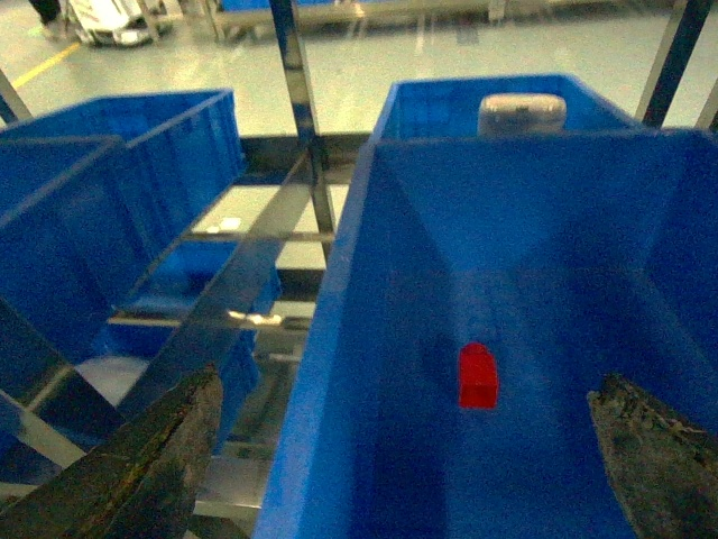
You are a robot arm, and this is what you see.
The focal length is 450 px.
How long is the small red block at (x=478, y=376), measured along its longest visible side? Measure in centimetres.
6.0 cm
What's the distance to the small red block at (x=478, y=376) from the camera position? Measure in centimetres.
39.5 cm
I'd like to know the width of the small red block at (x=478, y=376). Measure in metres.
0.033 m
